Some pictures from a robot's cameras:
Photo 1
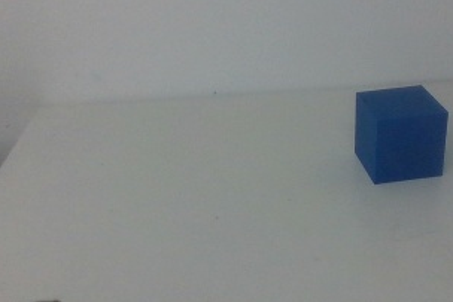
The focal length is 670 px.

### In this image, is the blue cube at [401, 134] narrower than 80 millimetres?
yes

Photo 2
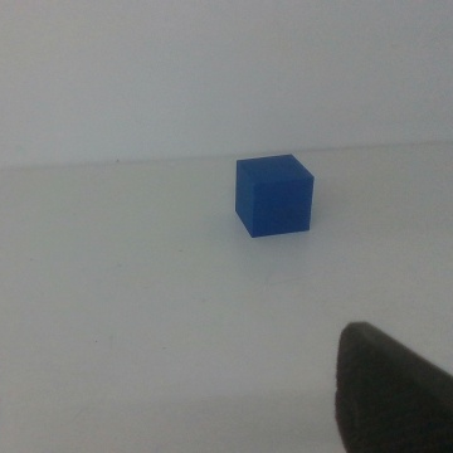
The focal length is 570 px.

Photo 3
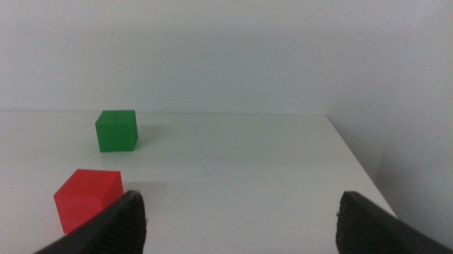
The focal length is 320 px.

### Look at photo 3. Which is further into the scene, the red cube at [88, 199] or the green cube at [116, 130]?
green cube

